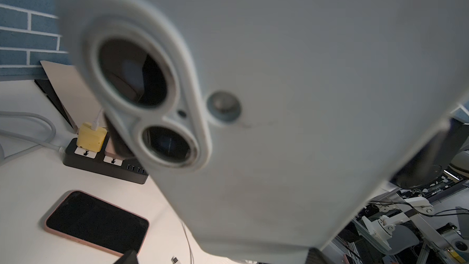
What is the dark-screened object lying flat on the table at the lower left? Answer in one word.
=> Phone
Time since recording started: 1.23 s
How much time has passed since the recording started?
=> 1.23 s
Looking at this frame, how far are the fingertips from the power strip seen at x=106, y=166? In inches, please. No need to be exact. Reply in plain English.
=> 14 inches in a straight line.
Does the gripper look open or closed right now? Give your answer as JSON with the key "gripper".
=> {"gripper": "open"}
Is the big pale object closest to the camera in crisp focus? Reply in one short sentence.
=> No, it looks soft and a little blurry.
